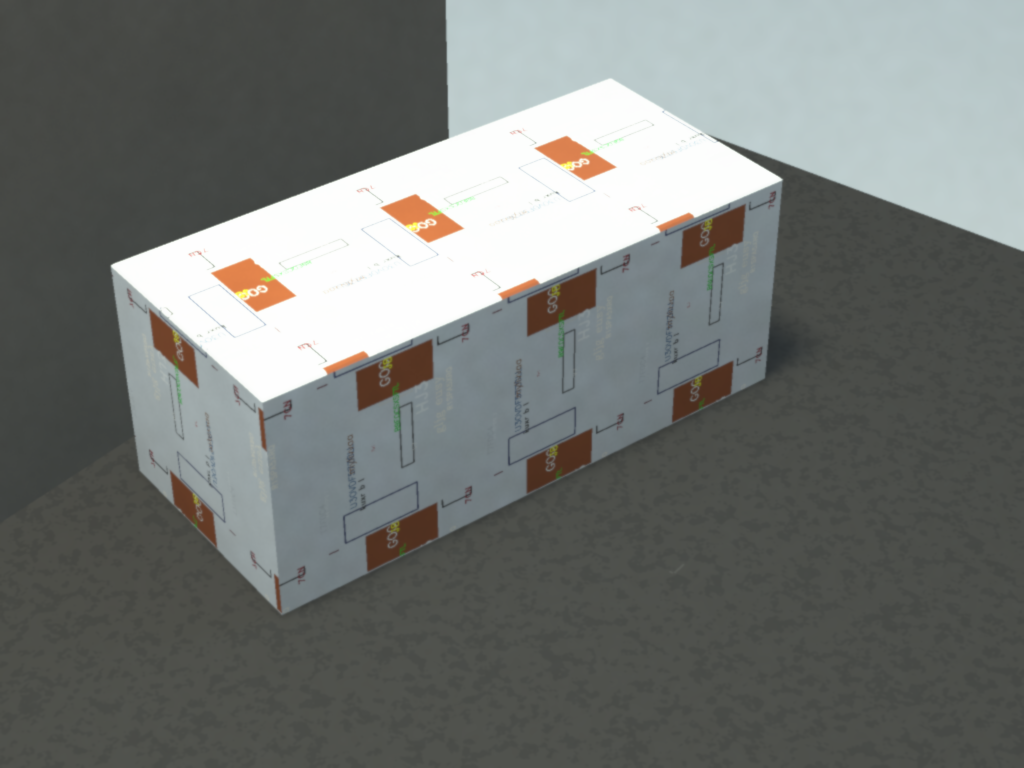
Operator: Depth estimate for the box seen at (444, 333), please. Measure in meters. Use a full sentence.
Robot: The distance from the camera to the box seen at (444, 333) is 0.696 meters.
Operator: Depth estimate for the spot at pixel (565, 431), please. Measure in meters. Use a full sentence.
Robot: The distance from the camera to the spot at pixel (565, 431) is 0.763 meters.
Operator: Depth estimate for the spot at pixel (269, 327), please. Measure in meters. Use a full sentence.
Robot: The distance from the camera to the spot at pixel (269, 327) is 0.691 meters.
Operator: Depth estimate for the spot at pixel (835, 328), please. Measure in meters. Use a full sentence.
Robot: The distance from the camera to the spot at pixel (835, 328) is 0.856 meters.
Operator: Depth estimate for the spot at pixel (238, 351), please. Measure in meters. Use a full sentence.
Robot: The distance from the camera to the spot at pixel (238, 351) is 0.680 meters.
Operator: Depth estimate for the spot at pixel (935, 552), please. Measure in meters. Use a full sentence.
Robot: The distance from the camera to the spot at pixel (935, 552) is 0.741 meters.
Operator: Estimate the true distance between the box seen at (444, 333) and the spot at pixel (238, 351). Measure in meters. Use a full sentence.
Robot: As the crow flies, the box seen at (444, 333) to the spot at pixel (238, 351) is 0.070 meters.
Operator: Along the viewing direction, how far away is the spot at pixel (562, 55), in meters? Use a full sentence.
Robot: The z-distance from the camera to the spot at pixel (562, 55) is 2.711 meters.
